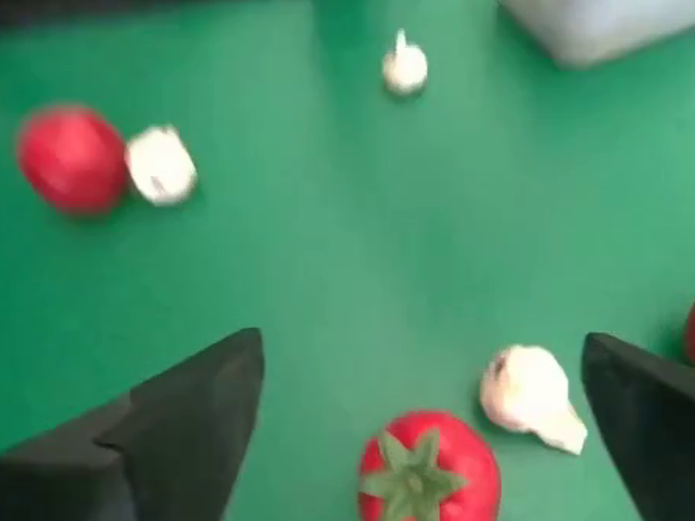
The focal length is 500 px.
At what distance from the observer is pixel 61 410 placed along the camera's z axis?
0.305 meters

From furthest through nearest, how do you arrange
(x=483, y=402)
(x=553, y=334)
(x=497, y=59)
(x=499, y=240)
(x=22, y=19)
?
(x=22, y=19)
(x=497, y=59)
(x=499, y=240)
(x=553, y=334)
(x=483, y=402)

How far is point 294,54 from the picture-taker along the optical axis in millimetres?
447

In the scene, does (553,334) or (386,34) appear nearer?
(553,334)

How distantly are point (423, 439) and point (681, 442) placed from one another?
0.150 m

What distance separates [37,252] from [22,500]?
37.3cm

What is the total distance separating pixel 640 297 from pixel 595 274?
0.030m

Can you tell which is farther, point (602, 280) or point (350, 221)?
point (350, 221)

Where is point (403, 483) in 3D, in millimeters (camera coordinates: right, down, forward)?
(24, 94, 209)

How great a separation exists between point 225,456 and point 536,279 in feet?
0.879

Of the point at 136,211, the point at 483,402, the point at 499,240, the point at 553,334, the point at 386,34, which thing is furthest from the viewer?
the point at 386,34

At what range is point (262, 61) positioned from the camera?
1.467 ft

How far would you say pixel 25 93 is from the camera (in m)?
0.455

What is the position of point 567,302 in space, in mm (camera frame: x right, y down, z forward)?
(137, 26, 304)

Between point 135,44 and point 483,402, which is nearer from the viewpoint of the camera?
point 483,402

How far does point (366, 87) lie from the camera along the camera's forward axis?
418 mm

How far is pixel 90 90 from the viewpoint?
449mm

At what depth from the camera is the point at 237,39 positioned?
465mm

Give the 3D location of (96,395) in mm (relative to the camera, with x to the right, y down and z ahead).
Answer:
(-149, 81, 308)

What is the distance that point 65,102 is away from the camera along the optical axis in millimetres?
444

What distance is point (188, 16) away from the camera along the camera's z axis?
491mm

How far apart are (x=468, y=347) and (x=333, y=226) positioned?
0.407 feet

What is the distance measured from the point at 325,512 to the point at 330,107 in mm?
297
